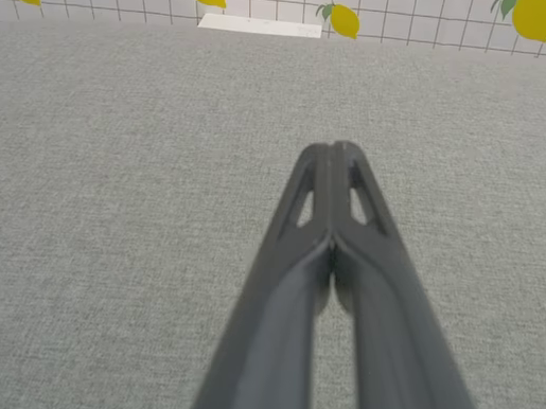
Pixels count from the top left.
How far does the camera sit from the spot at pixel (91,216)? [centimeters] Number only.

26.8

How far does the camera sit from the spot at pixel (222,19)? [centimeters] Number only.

92.1

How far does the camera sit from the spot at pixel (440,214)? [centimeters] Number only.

26.5

